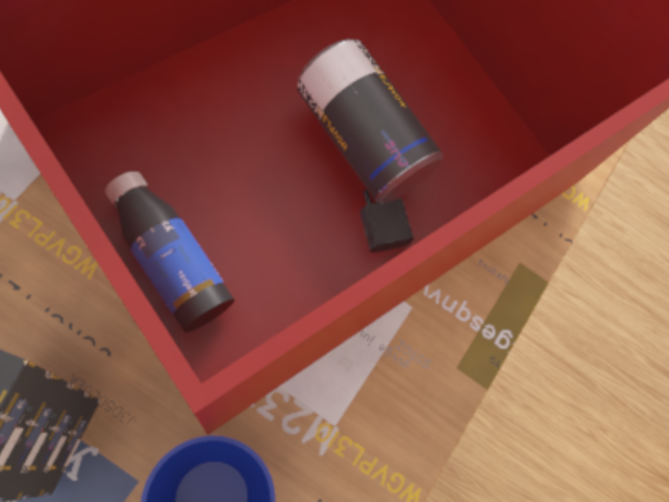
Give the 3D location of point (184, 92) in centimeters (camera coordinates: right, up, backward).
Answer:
(-12.9, 13.6, -59.6)

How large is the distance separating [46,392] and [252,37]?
373mm

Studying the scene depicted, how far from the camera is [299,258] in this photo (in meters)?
0.57

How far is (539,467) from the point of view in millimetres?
1410

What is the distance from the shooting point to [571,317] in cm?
152.3

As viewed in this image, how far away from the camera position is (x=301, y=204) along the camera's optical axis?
581mm

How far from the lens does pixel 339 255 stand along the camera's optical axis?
0.57m

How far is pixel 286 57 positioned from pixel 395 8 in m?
0.12

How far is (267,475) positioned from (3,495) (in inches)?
5.81

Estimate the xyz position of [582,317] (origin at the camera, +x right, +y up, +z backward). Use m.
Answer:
(0.564, -0.150, -1.526)

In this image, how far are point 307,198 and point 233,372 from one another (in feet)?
0.93

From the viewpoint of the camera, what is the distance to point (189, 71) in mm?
603

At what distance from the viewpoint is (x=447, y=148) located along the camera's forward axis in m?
0.62

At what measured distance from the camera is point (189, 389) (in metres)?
0.31

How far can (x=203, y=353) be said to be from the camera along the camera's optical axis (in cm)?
53.2

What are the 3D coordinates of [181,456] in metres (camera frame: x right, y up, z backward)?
(-0.099, -0.134, -0.450)

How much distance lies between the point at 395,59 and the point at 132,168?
0.847ft
